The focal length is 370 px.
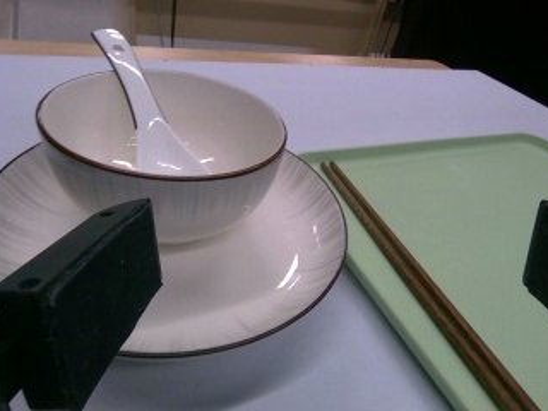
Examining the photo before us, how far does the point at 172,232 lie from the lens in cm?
17.2

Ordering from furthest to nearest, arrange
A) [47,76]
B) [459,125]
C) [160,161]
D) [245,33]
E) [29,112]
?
1. [245,33]
2. [459,125]
3. [47,76]
4. [29,112]
5. [160,161]

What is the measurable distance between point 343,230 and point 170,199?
0.327 ft

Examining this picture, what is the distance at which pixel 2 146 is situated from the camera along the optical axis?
0.891 ft

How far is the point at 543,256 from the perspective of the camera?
0.252 ft

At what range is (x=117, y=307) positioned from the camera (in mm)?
74

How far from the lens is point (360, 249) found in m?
0.243

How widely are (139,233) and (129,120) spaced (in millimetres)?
156

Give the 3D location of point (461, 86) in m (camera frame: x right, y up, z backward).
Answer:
(0.308, 0.196, -0.587)

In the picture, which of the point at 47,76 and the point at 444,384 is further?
the point at 47,76

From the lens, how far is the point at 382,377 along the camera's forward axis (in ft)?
0.595

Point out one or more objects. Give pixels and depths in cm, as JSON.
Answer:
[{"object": "plate", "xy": [223, 300], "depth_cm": 19.3}]

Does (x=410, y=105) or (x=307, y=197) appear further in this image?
(x=410, y=105)

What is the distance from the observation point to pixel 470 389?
0.589 feet

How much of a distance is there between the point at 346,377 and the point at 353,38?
6.861 feet

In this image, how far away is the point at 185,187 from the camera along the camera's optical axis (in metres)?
0.151

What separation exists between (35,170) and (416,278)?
0.229m

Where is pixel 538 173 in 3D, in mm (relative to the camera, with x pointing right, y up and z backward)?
(290, 35, -383)
